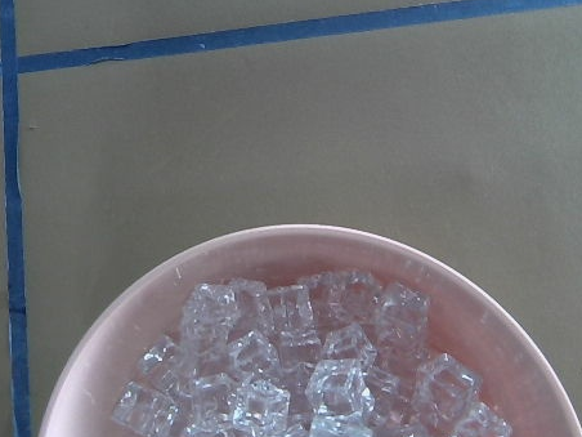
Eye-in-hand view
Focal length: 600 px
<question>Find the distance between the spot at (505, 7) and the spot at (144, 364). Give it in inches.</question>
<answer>10.3</answer>
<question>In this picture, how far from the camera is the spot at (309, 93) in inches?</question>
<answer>12.8</answer>
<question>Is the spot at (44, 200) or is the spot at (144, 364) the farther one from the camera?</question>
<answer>spot at (44, 200)</answer>
